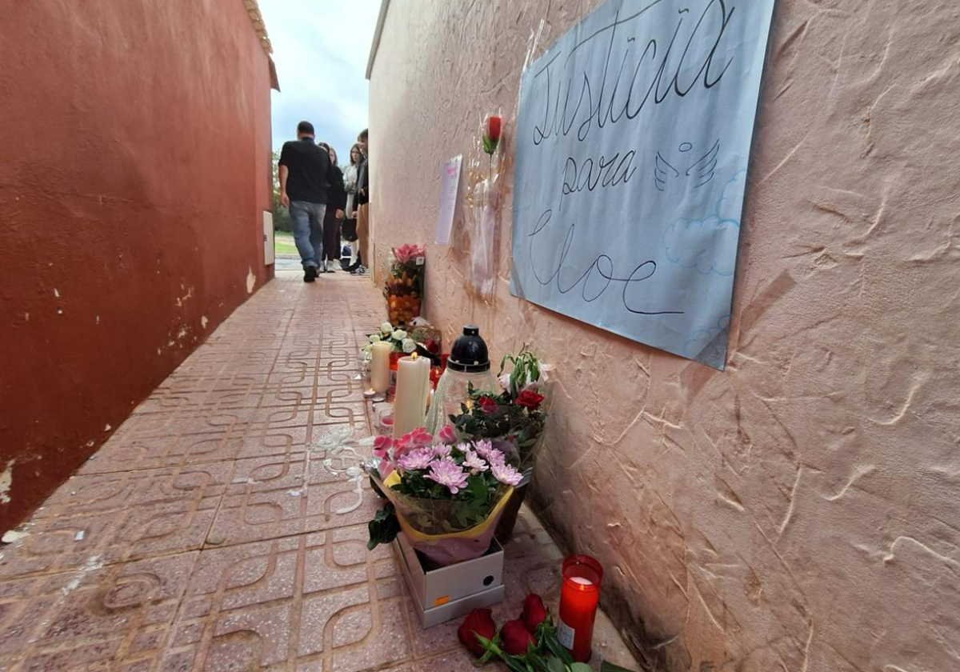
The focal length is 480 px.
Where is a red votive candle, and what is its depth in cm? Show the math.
Location: (579, 605)
Edge pixels: (575, 659), (582, 555)
Apparent span = sqrt((582 - 575)^2 + (659 - 555)^2) = 104 px
Real span: about 14.9 cm
Depth = focal length * real span / apparent span = 480 * 14.9 / 104 = 68.8 cm
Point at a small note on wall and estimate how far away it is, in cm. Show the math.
Location: (447, 200)
Edge pixels: (441, 244), (454, 157)
Apparent span = sqrt((454 - 441)^2 + (244 - 157)^2) = 88 px
Real span: about 30.9 cm
Depth = focal length * real span / apparent span = 480 * 30.9 / 88 = 168.5 cm
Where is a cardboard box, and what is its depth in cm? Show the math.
Location: (451, 582)
Edge pixels: (406, 580), (503, 586)
Apparent span = sqrt((503 - 406)^2 + (586 - 580)^2) = 97 px
Real span: about 15.1 cm
Depth = focal length * real span / apparent span = 480 * 15.1 / 97 = 74.7 cm
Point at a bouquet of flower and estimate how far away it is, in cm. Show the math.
Location: (441, 493)
Edge pixels: (375, 483), (504, 502)
Apparent span = sqrt((504 - 375)^2 + (502 - 483)^2) = 130 px
Real span: about 19.6 cm
Depth = focal length * real span / apparent span = 480 * 19.6 / 130 = 72.4 cm
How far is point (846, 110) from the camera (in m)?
0.467
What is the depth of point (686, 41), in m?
0.616
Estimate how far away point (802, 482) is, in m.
0.506
